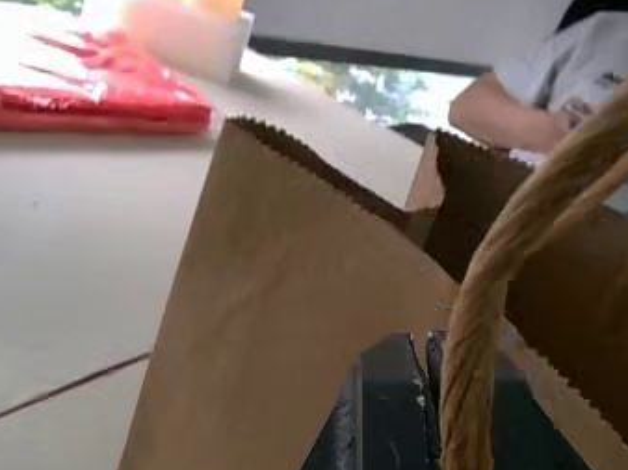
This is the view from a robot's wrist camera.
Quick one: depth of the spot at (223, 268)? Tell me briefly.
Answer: I'd estimate 15.7 centimeters.
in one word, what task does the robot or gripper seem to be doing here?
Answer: bagging
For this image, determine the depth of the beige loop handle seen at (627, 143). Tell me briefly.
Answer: Looks like 5.6 centimeters.
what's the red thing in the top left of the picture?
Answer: it's a shiny red plastic package lying on the white surface.
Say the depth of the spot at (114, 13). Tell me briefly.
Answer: Looks like 68.2 centimeters.
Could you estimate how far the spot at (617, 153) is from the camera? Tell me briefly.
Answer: Its depth is about 5.6 centimeters.
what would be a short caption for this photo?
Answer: gripper at an open paper bag
